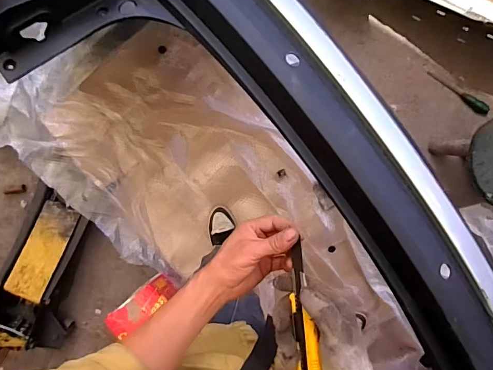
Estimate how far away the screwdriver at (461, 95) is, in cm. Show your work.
Edge pixels: (426, 73), (490, 110)
Actual span across the view ~ 25.8 cm
Span in the image = sqrt((490 - 426)**2 + (110 - 73)**2) = 74 px
Focal length ~ 370 px
Depth = focal length * actual span / span in the image = 370 * 25.8 / 74 = 129.0 cm
